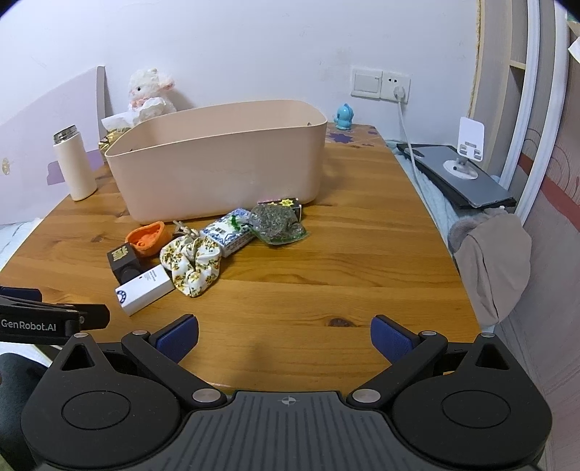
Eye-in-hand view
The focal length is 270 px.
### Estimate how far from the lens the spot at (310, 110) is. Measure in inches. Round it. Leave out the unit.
15

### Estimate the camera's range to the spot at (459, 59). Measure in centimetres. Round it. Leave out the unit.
52

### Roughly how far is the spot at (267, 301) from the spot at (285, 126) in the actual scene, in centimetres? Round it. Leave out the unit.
34

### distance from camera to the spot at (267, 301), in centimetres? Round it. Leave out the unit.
25

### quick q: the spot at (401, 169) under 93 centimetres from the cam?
Yes

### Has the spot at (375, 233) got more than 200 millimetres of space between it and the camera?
Yes

